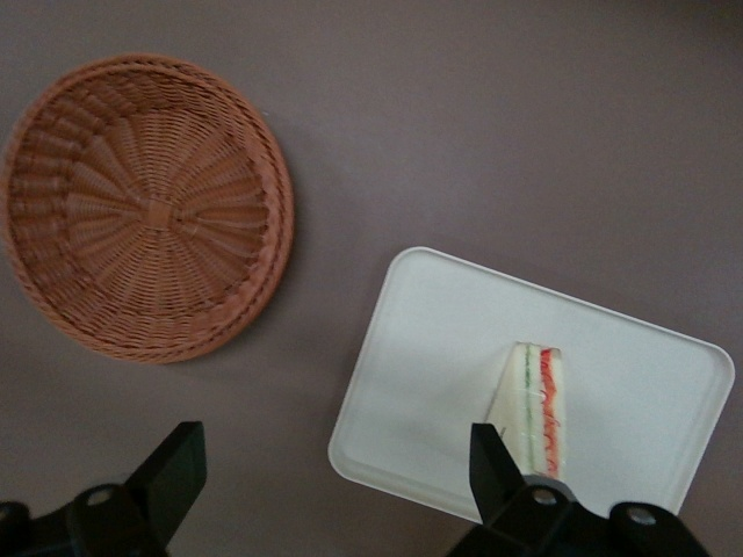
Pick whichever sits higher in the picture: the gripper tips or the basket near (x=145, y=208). The basket near (x=145, y=208)
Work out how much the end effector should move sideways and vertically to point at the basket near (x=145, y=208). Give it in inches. 8.9 inches left, 3.1 inches up
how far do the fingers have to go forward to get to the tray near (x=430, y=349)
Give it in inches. 12.3 inches
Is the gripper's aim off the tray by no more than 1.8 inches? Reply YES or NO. NO
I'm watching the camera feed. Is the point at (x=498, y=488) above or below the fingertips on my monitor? Below
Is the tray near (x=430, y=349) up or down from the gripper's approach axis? Down
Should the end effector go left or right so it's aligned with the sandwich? Right
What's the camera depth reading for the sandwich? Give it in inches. 17.0 inches
